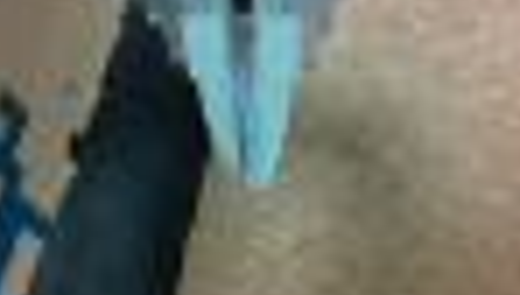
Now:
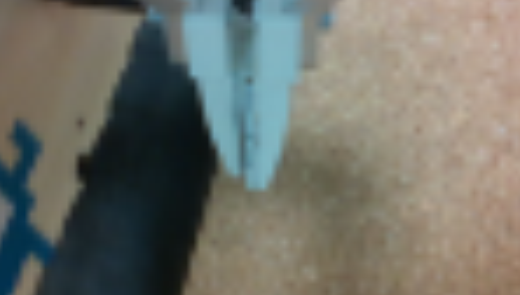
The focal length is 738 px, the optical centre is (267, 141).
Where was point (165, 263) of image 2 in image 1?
moved
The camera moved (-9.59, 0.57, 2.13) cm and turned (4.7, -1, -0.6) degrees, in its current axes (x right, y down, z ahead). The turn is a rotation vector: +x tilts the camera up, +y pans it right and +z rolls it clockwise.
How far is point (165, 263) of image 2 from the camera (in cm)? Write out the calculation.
Match in image 1: it moved, so can't triangulate
Depth by eye ≈ 17.1 cm
